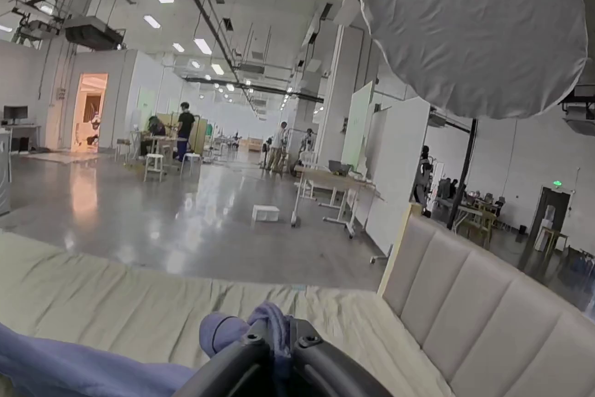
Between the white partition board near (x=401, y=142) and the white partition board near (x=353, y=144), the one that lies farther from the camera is the white partition board near (x=353, y=144).
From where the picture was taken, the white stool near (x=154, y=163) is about 4911 mm away.
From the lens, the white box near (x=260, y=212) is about 3193 mm away.
